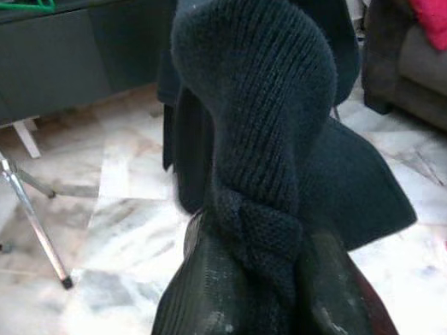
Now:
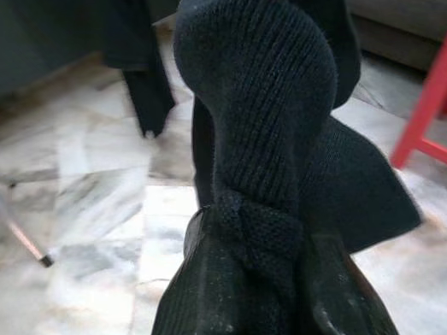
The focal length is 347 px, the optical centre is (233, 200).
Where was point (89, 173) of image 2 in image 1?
[128, 198]
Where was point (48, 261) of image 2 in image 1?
[69, 282]
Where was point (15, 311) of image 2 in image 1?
[24, 331]
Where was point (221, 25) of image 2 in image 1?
on the gripper
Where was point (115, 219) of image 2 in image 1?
[145, 252]
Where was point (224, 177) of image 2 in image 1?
on the gripper
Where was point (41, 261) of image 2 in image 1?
[62, 281]
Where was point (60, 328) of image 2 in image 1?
out of view
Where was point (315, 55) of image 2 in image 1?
on the gripper
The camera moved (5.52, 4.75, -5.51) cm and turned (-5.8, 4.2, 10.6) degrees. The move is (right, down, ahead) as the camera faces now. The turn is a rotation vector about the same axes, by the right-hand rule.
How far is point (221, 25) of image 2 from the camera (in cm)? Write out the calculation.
In image 1: it moves with the camera, so can't triangulate
Depth by eye ≈ 6.8 cm
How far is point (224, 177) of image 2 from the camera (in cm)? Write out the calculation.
In image 1: it moves with the camera, so can't triangulate
Depth by eye ≈ 7.1 cm
